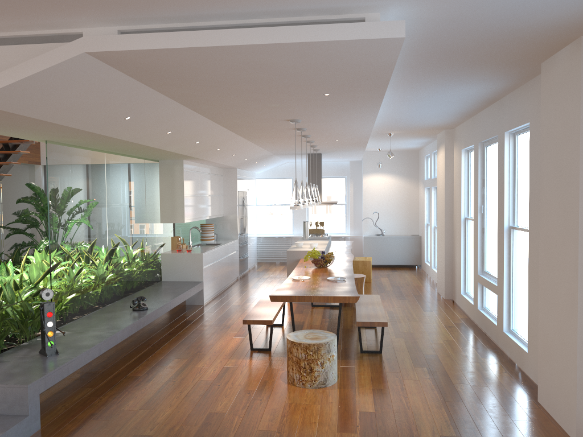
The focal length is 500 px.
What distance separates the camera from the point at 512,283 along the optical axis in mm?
5340

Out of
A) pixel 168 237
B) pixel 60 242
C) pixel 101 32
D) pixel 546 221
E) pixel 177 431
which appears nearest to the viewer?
pixel 101 32

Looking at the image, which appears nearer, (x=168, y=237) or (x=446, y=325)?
(x=446, y=325)

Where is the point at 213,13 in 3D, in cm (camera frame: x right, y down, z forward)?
(-43, -114, 280)

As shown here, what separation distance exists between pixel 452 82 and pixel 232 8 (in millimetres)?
2594

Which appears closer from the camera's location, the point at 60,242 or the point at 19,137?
the point at 19,137

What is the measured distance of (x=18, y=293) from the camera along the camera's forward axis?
15.6 feet

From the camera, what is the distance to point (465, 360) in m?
5.12

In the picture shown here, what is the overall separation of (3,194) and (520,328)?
754 cm

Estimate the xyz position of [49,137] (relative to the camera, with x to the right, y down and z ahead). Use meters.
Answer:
(-2.30, -0.77, 4.80)

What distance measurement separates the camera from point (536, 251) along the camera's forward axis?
4.45 meters

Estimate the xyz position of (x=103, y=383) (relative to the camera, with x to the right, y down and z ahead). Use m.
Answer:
(-1.72, 1.51, 4.61)

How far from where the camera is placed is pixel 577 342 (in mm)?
3375

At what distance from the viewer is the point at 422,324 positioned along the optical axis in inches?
258

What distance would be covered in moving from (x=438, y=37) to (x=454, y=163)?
4.85 meters

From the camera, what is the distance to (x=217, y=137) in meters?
6.59

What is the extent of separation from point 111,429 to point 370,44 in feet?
10.4

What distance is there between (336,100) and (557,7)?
201cm

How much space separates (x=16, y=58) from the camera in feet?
10.1

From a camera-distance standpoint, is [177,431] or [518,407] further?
[518,407]

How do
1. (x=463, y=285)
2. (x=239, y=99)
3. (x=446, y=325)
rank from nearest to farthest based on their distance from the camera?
(x=239, y=99) < (x=446, y=325) < (x=463, y=285)

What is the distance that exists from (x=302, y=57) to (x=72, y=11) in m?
1.31

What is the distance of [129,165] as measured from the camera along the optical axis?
6836 mm
